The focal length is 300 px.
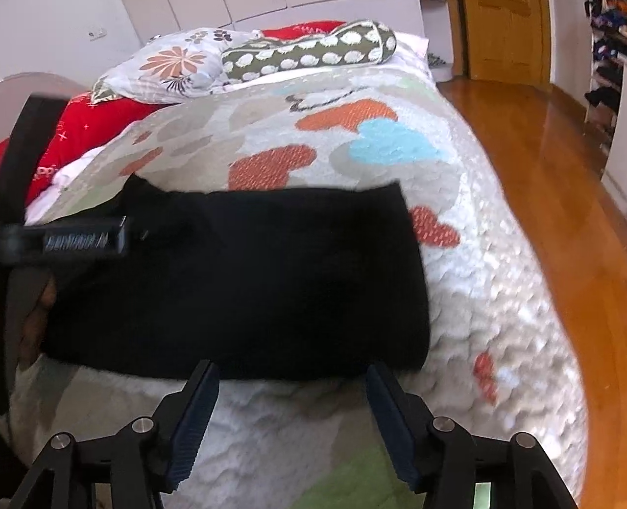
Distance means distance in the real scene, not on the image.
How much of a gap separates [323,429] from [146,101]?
906 millimetres

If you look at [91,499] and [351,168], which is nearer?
[91,499]

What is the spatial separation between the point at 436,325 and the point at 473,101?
7.178 ft

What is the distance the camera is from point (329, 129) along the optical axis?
0.312 meters

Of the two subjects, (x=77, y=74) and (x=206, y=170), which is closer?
(x=206, y=170)

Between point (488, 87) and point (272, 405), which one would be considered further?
point (488, 87)

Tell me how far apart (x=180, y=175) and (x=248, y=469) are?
33.3cm

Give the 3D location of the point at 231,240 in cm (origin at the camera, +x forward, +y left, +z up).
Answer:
(21.1, 5.8, 1.1)

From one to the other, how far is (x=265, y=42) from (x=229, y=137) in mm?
459

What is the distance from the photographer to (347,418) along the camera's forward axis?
0.403ft

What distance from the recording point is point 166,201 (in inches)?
10.46

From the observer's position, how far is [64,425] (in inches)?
5.17

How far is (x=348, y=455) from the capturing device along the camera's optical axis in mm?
107

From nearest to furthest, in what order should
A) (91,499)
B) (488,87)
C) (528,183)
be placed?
1. (91,499)
2. (528,183)
3. (488,87)

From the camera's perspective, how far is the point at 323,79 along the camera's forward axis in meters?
0.531

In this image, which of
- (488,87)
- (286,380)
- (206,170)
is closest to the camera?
(286,380)

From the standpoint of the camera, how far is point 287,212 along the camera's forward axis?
216mm

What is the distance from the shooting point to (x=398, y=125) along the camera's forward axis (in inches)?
11.92

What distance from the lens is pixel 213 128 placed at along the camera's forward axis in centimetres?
44.5

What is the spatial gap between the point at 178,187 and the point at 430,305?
0.292 meters

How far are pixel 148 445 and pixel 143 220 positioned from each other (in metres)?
0.243

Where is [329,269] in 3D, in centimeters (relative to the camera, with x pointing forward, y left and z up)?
(17.8, -0.9, -0.9)

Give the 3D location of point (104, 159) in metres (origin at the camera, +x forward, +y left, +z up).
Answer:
(0.538, 0.461, 0.231)
